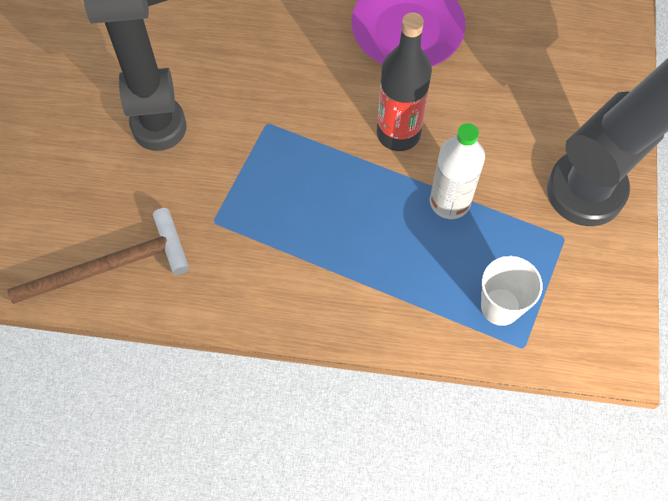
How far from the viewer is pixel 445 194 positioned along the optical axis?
4.632ft

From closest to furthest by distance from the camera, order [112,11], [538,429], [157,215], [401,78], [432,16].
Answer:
[112,11] → [401,78] → [157,215] → [432,16] → [538,429]

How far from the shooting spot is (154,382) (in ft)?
7.448

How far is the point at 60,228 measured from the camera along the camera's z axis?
147.4 cm

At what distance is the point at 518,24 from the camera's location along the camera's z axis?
1636 mm

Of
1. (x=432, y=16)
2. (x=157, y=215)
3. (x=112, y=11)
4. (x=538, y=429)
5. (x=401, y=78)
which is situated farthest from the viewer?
(x=538, y=429)

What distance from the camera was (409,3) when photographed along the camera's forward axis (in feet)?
5.412

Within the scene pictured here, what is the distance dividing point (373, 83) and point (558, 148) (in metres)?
0.337

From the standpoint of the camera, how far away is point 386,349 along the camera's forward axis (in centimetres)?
139.3

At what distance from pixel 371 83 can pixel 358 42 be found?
0.253 ft

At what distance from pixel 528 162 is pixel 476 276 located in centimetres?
23.1

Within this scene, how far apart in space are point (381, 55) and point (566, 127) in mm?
345

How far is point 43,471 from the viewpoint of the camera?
218.2cm

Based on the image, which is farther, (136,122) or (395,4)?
(395,4)

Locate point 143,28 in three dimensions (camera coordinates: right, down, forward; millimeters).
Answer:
(-273, -318, 1294)

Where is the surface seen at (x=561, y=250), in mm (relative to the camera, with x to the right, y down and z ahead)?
(368, -1, 1459)

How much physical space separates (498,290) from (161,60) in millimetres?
717

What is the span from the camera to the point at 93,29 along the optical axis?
1.631 m

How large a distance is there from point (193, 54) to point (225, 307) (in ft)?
1.592

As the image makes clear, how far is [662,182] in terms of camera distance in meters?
2.495

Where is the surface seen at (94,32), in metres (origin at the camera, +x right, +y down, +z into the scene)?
(-0.432, -0.394, 1.629)

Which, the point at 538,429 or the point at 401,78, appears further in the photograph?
the point at 538,429

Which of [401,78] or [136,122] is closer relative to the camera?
[401,78]
